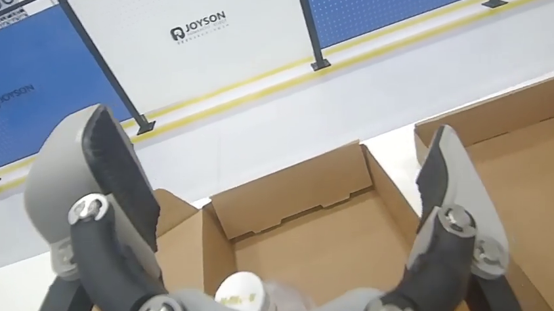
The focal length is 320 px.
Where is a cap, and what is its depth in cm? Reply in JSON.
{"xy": [242, 291], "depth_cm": 16.9}
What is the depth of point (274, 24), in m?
2.30
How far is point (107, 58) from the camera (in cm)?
223.9
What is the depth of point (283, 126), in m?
1.99
